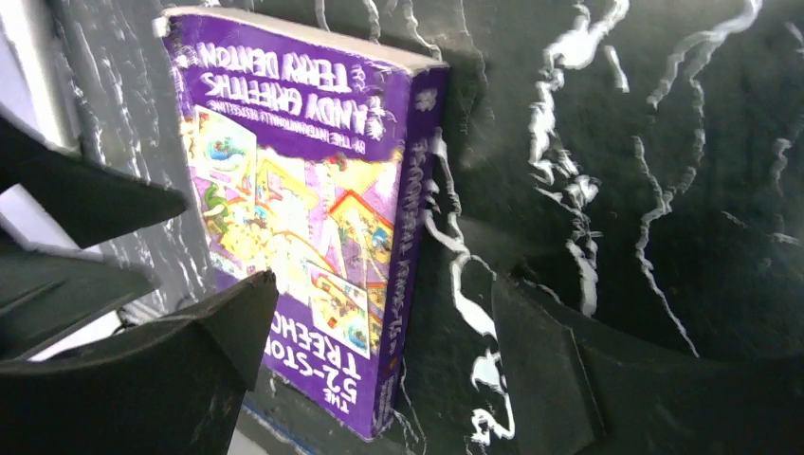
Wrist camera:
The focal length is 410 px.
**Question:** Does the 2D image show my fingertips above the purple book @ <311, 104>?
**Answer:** No

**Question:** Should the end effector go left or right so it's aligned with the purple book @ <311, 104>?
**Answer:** Left

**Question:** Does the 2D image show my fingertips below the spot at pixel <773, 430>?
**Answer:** No

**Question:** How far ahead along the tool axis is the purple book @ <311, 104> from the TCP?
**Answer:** 0.05 m

